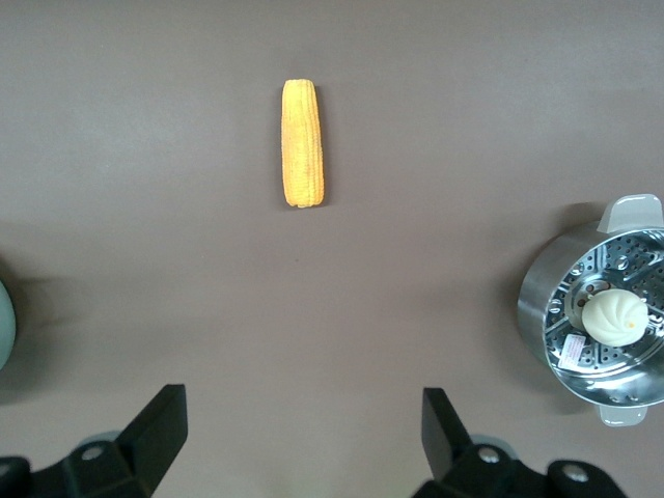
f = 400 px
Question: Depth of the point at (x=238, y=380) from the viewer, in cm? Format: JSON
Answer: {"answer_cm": 60.4}

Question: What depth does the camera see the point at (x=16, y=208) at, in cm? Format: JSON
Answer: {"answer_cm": 55.0}

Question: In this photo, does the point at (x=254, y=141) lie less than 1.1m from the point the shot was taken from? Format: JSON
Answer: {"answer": true}

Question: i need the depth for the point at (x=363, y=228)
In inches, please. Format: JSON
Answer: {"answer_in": 21.8}

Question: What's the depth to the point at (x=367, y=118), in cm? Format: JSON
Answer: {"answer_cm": 52.2}

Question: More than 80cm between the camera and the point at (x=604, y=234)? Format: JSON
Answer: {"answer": false}

